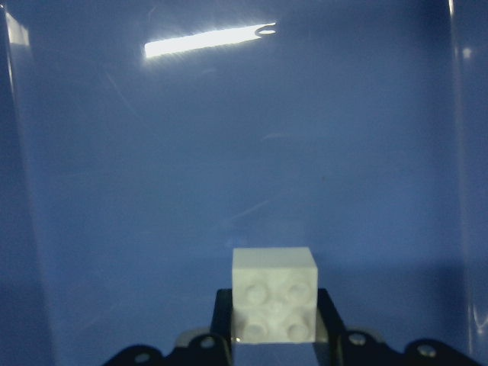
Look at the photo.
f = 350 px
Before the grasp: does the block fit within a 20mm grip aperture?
No.

